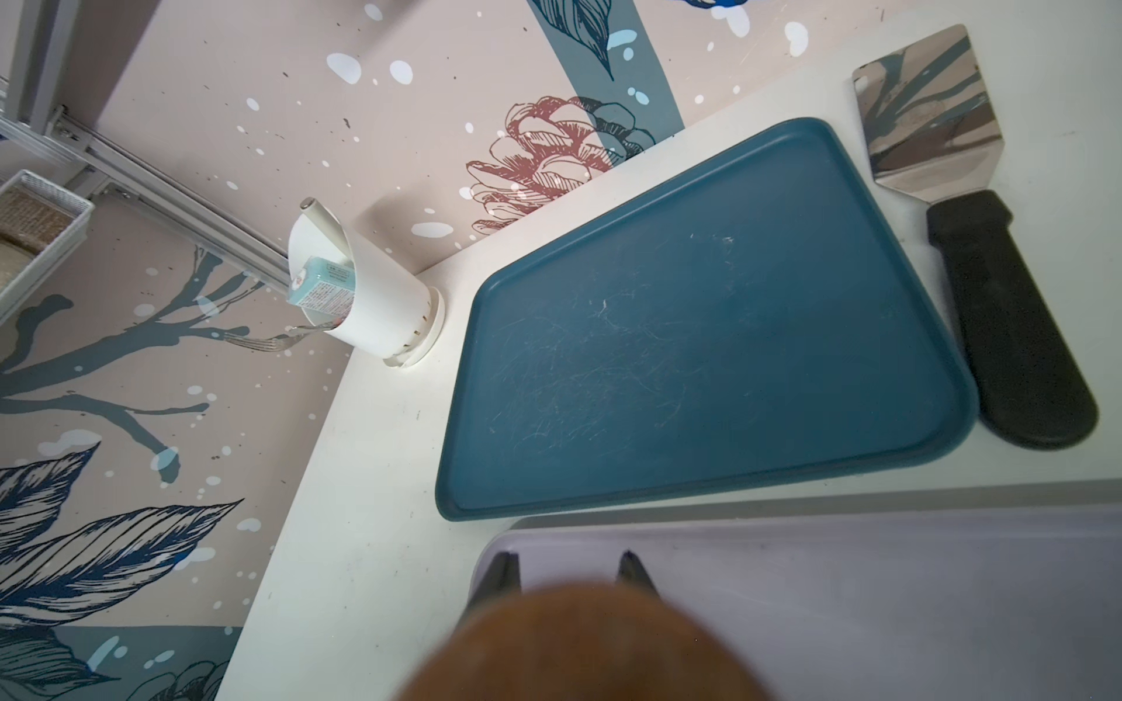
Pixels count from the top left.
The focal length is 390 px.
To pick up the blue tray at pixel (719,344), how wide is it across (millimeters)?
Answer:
384
